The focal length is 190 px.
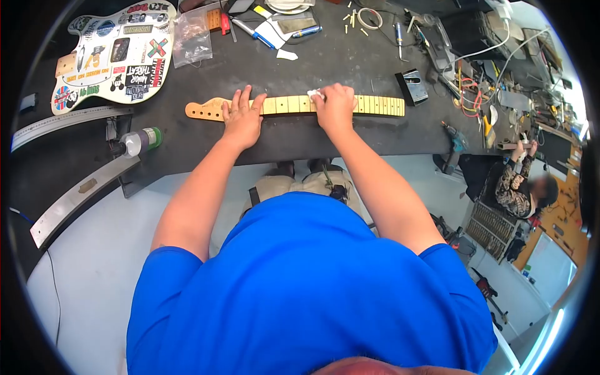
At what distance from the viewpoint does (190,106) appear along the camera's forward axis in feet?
1.454

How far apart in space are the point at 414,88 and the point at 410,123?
0.125 m

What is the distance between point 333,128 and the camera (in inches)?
16.75

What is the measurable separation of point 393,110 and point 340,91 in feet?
0.704

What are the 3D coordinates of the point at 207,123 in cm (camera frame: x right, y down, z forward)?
(-27.1, -18.1, 47.8)

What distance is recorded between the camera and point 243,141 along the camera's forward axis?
0.424m

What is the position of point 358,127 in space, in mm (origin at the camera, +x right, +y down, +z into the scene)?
(170, -181, 555)

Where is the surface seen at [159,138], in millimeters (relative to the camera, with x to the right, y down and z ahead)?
(-433, -143, 444)

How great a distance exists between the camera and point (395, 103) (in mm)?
514

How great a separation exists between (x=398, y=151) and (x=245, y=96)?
527mm

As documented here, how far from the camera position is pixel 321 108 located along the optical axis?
452mm

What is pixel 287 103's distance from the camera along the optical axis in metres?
0.478

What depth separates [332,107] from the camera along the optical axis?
0.415 metres

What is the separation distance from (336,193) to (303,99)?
0.292 meters

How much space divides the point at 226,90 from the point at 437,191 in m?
2.083

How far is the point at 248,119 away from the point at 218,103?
117 millimetres

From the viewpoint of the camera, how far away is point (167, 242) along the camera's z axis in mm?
224

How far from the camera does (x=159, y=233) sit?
0.772 feet
